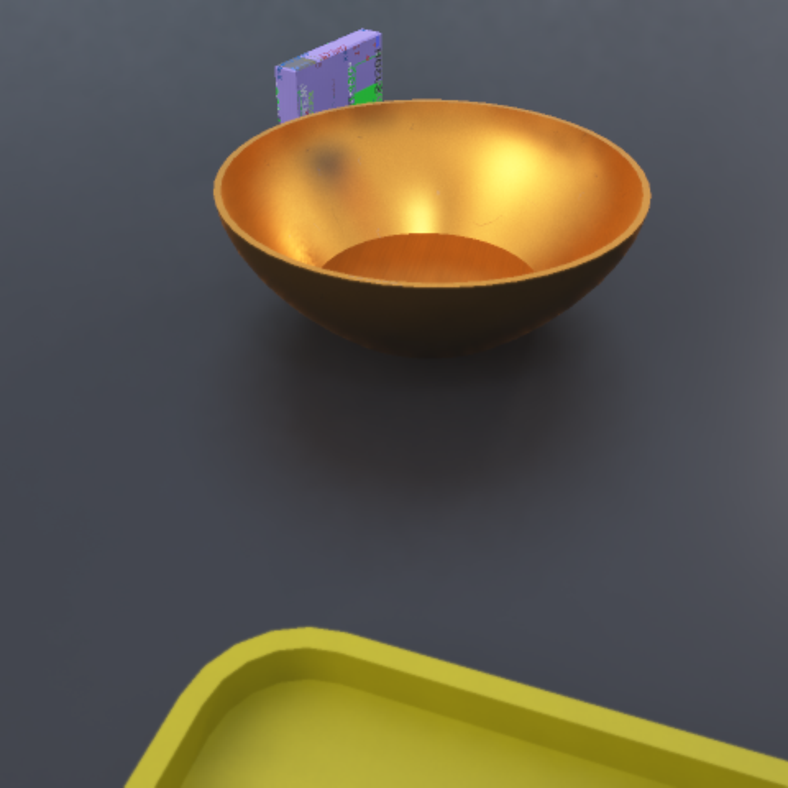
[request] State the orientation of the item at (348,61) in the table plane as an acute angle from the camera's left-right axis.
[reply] roughly 56°
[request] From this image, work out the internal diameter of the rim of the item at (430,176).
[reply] roughly 118 mm
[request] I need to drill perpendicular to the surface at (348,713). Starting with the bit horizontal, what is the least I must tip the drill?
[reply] roughly 90°
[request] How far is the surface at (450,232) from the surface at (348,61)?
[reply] roughly 118 mm
